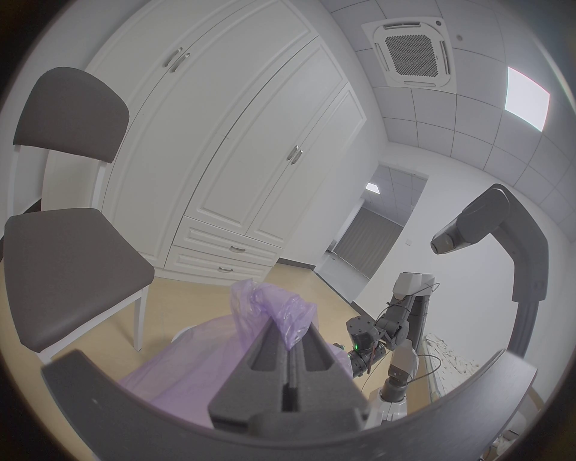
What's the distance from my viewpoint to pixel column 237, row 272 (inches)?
43
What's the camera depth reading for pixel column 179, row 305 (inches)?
28
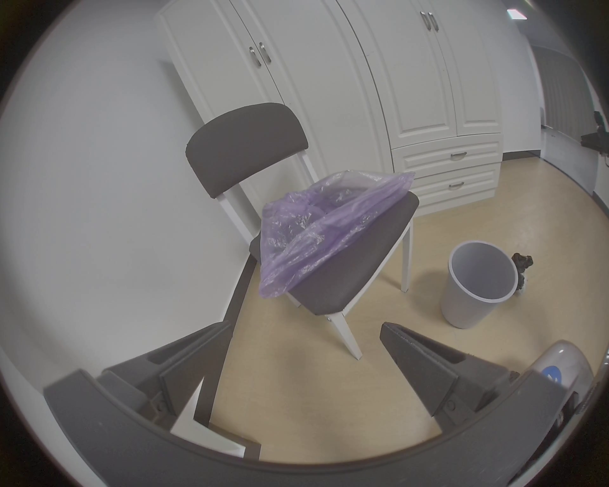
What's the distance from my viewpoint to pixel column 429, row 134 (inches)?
23
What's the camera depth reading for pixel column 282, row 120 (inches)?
18
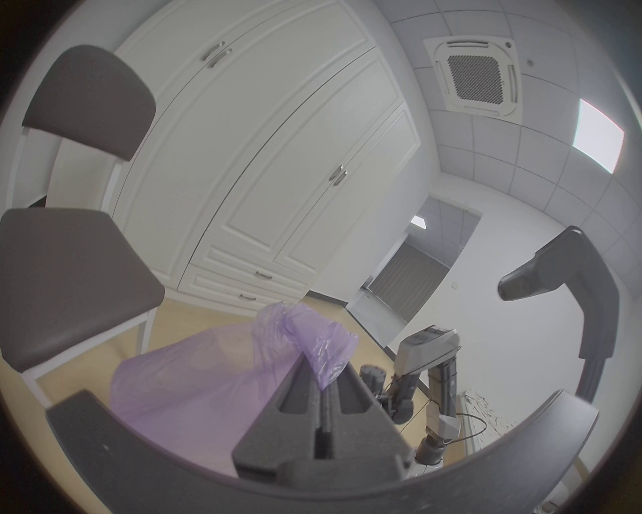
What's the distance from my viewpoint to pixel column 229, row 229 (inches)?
29
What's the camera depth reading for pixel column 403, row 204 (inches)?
91
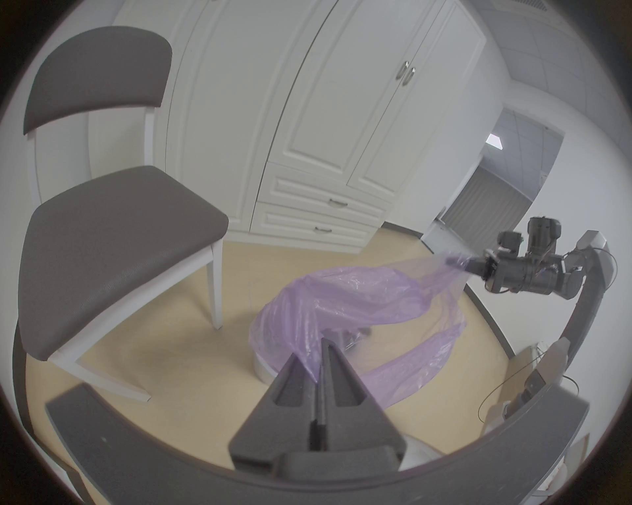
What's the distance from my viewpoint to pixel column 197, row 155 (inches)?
20
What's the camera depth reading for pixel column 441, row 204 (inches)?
79
